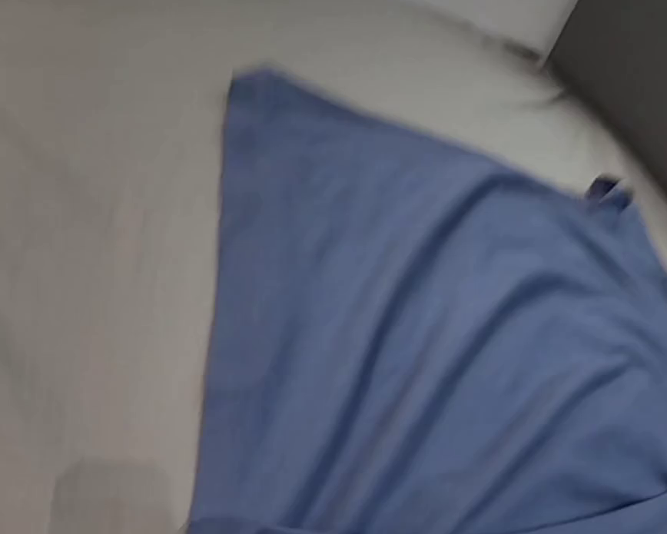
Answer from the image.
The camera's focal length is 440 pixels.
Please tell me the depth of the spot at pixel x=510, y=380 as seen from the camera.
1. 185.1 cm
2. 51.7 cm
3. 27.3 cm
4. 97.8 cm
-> 3
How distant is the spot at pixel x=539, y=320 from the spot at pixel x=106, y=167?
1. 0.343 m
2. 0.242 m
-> 1
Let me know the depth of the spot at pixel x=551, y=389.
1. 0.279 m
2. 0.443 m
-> 1
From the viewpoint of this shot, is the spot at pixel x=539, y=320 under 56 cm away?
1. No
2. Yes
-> 2
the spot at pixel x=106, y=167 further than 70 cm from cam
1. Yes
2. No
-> 2
